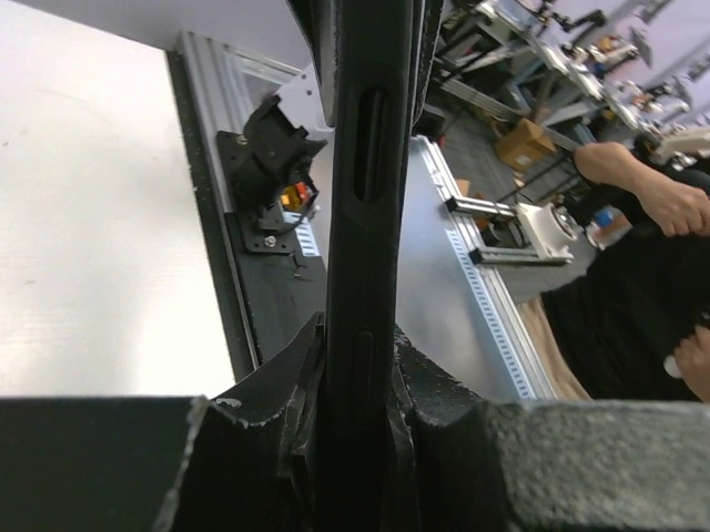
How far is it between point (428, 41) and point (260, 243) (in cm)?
43.1

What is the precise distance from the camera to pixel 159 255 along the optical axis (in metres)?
0.458

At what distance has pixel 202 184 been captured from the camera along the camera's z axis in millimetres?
542

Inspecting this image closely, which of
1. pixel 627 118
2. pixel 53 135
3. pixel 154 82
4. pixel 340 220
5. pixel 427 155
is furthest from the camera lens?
pixel 627 118

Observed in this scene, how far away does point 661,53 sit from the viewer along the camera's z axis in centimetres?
323.1

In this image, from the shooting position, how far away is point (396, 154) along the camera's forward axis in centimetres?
7.4

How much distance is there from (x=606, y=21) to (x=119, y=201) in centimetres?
354.3

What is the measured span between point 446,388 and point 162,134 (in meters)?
0.559

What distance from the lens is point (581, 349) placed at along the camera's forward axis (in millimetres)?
1022

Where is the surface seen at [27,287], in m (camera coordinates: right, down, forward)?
(-0.280, 0.015, 0.367)

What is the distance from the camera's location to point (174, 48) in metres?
0.676

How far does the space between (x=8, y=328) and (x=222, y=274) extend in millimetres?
204

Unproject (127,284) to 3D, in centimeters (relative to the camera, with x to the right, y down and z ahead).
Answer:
(-22.2, 1.4, 42.1)

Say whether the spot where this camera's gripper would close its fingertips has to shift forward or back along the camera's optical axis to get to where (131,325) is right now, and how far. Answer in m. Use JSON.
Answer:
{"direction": "forward", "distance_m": 0.256}

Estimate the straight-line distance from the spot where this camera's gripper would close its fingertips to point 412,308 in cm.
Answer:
53.7

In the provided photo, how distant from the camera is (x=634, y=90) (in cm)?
315.1

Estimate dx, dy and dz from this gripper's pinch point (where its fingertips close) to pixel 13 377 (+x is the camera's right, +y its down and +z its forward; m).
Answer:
(-0.264, 0.065, 0.182)

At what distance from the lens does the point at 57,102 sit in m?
0.470

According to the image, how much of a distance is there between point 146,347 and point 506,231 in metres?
0.827

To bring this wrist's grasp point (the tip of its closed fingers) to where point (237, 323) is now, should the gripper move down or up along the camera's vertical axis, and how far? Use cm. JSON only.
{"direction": "down", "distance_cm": 4.1}

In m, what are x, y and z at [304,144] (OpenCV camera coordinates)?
(-0.055, -0.136, 0.472)

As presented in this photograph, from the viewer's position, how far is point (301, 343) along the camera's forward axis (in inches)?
4.43

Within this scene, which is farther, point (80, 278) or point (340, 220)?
point (80, 278)

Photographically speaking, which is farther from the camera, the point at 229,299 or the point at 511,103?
the point at 511,103

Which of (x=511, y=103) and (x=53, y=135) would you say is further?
(x=511, y=103)

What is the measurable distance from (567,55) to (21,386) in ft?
11.513

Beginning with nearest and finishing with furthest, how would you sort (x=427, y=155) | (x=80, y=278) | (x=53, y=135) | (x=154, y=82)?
(x=80, y=278), (x=53, y=135), (x=154, y=82), (x=427, y=155)
